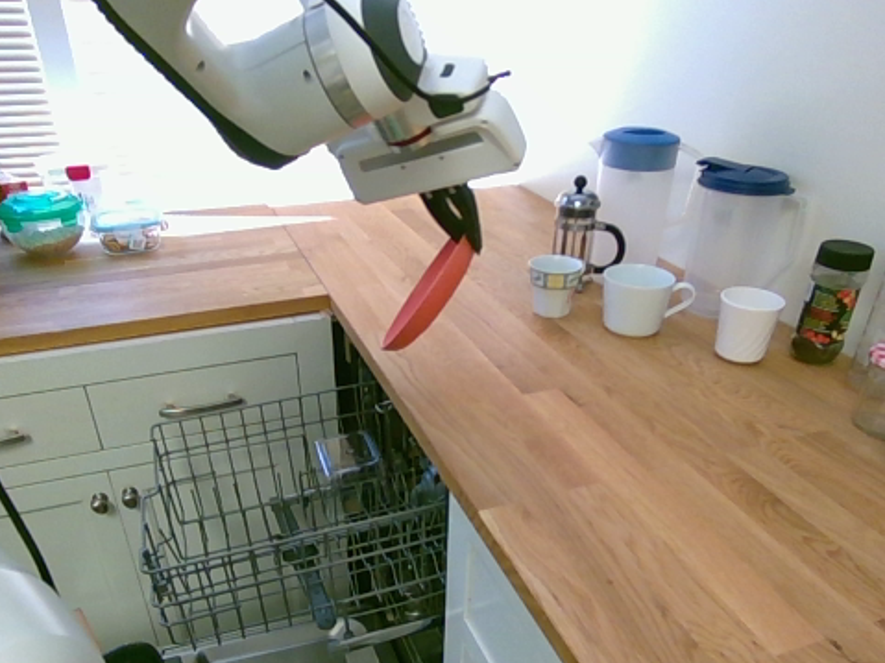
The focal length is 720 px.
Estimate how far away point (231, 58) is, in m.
0.562
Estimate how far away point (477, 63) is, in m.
0.660
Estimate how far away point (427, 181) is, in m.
0.746
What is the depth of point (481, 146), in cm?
69.3
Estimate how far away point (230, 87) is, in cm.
54.7
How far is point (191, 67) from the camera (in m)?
0.502
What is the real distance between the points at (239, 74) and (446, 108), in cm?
19.0
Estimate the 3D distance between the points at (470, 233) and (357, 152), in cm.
15.0
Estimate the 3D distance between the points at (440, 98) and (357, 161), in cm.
13.6
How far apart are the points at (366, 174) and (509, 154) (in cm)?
16.0
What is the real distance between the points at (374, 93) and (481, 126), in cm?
14.7
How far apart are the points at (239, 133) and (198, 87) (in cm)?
6.2
